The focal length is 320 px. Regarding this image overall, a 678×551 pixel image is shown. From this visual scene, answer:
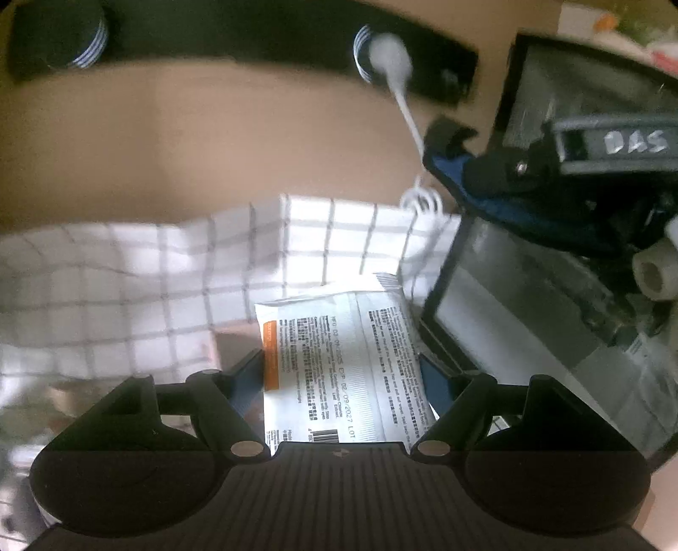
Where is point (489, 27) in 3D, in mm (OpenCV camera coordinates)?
(199, -335, 284)

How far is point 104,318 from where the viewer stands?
0.845 feet

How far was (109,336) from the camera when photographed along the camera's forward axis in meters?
0.26

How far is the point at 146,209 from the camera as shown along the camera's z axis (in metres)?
0.27

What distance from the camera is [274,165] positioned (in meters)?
0.31

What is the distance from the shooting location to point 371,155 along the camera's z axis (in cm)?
34.6

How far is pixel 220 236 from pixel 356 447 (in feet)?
0.86

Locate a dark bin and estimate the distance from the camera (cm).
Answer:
[529,296], 29.8 cm

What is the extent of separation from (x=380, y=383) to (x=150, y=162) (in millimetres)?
278

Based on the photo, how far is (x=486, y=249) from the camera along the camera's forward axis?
0.34 m

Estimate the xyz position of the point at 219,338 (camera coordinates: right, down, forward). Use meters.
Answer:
(-0.115, 0.057, 0.284)

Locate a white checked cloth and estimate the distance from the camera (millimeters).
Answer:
(126, 288), 275 millimeters

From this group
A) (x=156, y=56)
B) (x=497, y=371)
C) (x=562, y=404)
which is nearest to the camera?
(x=562, y=404)

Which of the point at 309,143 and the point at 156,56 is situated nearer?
the point at 156,56

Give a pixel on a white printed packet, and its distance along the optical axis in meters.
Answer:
[343,360], 0.131 meters

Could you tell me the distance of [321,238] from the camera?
1.188 feet

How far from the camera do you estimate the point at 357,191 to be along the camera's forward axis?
366 millimetres

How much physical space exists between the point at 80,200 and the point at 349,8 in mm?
321

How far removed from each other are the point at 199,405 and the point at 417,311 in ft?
1.34

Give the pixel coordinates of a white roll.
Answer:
(654, 276)

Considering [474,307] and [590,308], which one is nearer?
[590,308]
